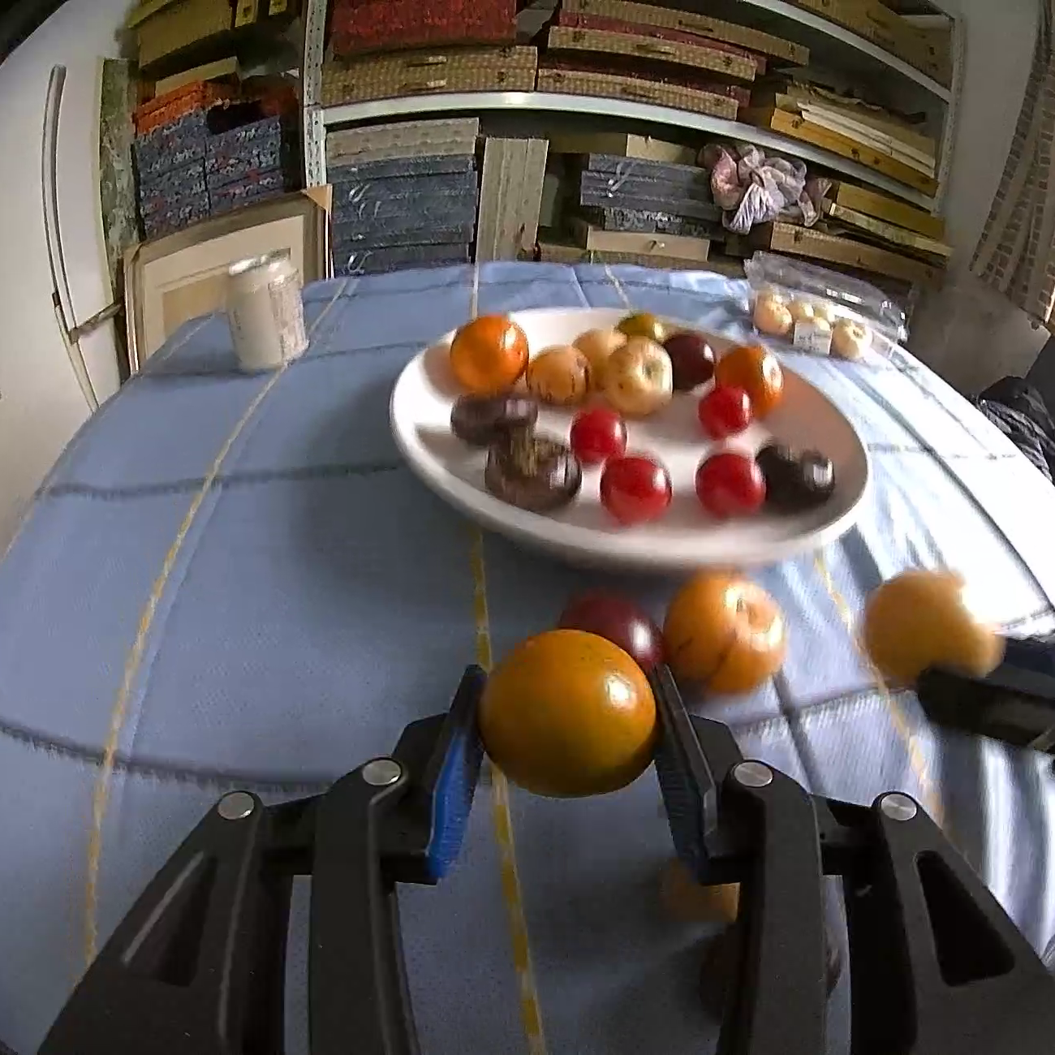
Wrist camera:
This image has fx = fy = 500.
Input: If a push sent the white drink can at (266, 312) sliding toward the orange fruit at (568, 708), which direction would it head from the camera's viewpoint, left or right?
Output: right
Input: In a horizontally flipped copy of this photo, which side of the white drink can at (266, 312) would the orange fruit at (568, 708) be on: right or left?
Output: left
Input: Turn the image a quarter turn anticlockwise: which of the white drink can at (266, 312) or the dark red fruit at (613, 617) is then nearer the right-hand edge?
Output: the dark red fruit
